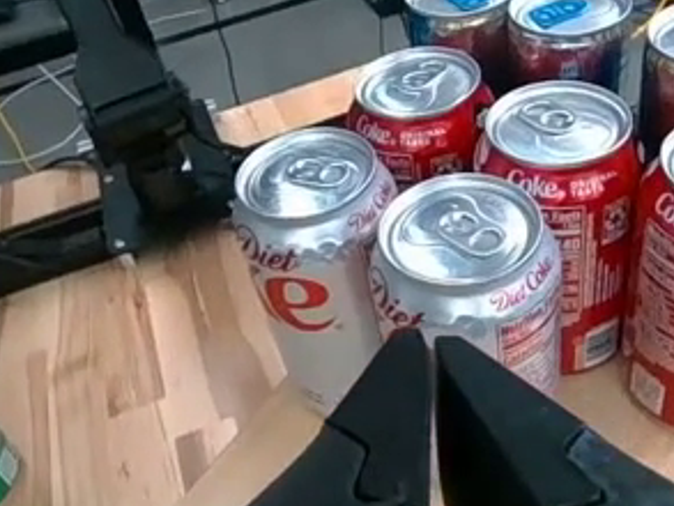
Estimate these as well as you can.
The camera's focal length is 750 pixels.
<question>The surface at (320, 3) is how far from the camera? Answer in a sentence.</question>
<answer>The distance between the lens and the surface at (320, 3) is 292.6 cm.</answer>
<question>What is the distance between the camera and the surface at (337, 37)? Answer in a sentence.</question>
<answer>Seen from the camera, the surface at (337, 37) lies at a depth of 269.8 cm.</answer>
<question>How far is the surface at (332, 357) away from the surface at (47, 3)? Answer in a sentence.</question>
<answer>The distance from the surface at (332, 357) to the surface at (47, 3) is 89.0 cm.</answer>
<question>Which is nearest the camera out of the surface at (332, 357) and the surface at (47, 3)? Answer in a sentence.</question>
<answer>Comparing how far the surface at (332, 357) and the surface at (47, 3) are from the camera, the nearer is the surface at (332, 357).</answer>
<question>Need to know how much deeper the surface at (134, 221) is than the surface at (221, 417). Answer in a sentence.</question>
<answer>From the camera, the surface at (134, 221) is more distant than the surface at (221, 417) by 14.6 cm.</answer>
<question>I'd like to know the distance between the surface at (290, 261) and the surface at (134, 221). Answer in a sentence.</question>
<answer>The Euclidean distance from the surface at (290, 261) to the surface at (134, 221) measures 45.0 cm.</answer>
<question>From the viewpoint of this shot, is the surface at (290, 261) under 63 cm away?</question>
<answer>Yep.</answer>
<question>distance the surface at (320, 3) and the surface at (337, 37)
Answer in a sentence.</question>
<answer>Measured in 3D, the distance from the surface at (320, 3) to the surface at (337, 37) is 31.2 cm.</answer>
